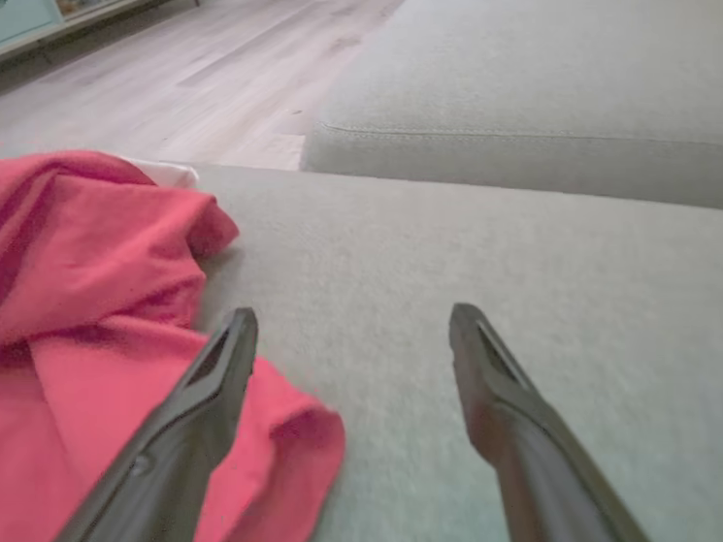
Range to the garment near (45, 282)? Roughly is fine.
19 centimeters
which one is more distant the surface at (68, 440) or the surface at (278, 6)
the surface at (278, 6)
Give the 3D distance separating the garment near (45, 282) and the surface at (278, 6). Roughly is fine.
274 centimeters
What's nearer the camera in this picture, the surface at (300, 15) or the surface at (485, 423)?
the surface at (485, 423)
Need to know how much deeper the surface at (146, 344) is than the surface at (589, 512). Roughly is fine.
12 centimeters
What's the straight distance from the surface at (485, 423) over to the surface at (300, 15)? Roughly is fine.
260 centimeters
